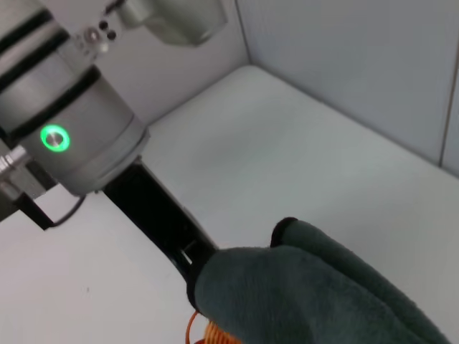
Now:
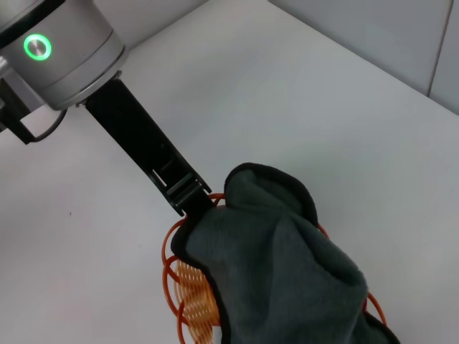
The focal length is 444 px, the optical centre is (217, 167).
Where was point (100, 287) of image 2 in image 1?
out of view
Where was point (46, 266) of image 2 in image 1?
out of view
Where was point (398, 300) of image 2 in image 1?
out of view
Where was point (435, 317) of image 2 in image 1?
out of view
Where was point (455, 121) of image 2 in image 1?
out of view
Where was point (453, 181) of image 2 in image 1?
out of view
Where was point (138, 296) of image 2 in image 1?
out of view
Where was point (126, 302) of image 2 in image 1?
out of view
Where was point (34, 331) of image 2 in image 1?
out of view
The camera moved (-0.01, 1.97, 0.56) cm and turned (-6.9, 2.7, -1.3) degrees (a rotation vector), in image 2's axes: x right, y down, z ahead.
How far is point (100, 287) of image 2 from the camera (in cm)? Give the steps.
Same point in image 1: out of view, so can't triangulate
Estimated depth ≈ 36.2 cm
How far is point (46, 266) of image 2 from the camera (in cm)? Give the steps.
Same point in image 1: out of view, so can't triangulate
Estimated depth ≈ 38.0 cm
